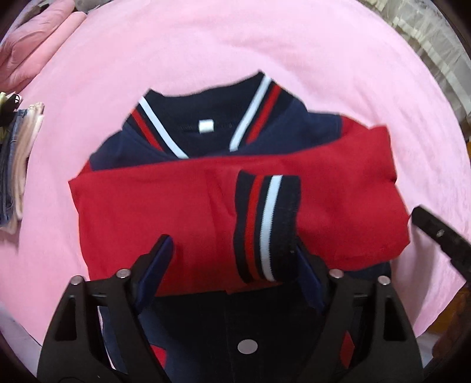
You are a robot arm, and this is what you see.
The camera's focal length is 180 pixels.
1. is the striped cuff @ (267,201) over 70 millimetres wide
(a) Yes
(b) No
b
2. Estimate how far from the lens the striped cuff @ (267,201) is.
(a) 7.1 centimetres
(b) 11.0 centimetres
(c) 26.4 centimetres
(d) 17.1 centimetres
b
